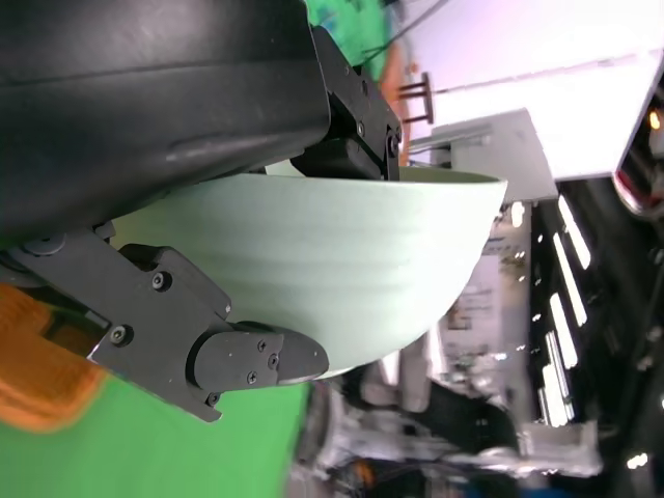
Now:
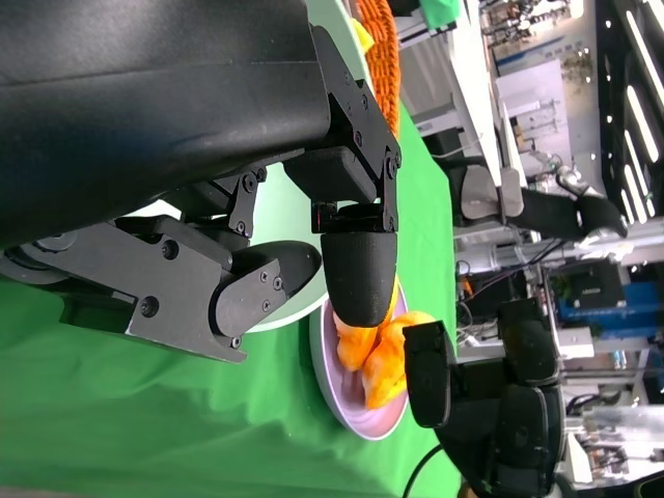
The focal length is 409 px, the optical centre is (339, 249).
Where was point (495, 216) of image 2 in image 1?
[395, 406]
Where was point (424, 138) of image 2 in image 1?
hidden
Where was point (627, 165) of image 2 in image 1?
[547, 365]
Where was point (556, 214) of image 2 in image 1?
[461, 416]
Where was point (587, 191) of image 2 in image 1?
[490, 399]
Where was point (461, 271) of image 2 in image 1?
[361, 454]
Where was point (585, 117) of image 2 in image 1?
[516, 310]
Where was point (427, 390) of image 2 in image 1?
out of view
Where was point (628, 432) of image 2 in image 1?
out of view
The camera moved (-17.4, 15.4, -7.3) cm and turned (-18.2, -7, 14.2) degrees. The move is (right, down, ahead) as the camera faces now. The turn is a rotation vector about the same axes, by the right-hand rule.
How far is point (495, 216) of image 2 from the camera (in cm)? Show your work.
Match in image 1: (395, 406)
Lens distortion: small
Corrected for the turn = (395, 406) rotated by (18.2, 7, -14.2) degrees = (462, 249)
Shift in x = 462 - 495 = -33 px
Pixels from centre = 462 - 339 = 123 px
Depth = (focal length * move right - pixels from centre * move ahead) / shift = (409 * (-17.4) - 123 * (-7.3)) / (-33) = (-7116.6 - (-897.9)) / (-33) = -6218.7 / (-33) = 188.4 cm
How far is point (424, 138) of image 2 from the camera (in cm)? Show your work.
Match in image 1: hidden, so can't triangulate
Estimated depth ~ 142.3 cm
